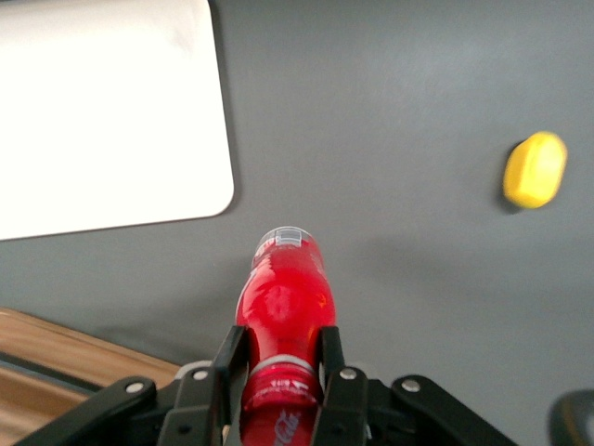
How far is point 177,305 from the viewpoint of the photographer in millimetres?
462

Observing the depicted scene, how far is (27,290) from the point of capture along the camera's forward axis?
46.4 centimetres

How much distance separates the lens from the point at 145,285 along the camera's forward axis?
0.460m

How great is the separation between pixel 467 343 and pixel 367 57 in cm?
38.0

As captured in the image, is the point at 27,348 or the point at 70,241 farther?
the point at 70,241

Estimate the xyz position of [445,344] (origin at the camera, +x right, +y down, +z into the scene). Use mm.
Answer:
(186, 156, 461)

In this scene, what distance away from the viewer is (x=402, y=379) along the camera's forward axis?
0.341ft

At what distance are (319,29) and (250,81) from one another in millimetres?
102

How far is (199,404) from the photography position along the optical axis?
0.306ft

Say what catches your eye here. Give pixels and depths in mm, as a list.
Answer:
- bottle [284, 307]: 149 mm

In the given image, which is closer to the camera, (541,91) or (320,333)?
(320,333)

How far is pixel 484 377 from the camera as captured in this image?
46.5cm

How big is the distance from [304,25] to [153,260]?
0.343 metres

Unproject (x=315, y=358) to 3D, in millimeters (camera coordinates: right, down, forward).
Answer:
(5, 51, 136)

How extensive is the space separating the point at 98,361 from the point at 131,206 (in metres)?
0.187

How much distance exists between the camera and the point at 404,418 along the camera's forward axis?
0.095 metres

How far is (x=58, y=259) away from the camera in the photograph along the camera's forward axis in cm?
45.8
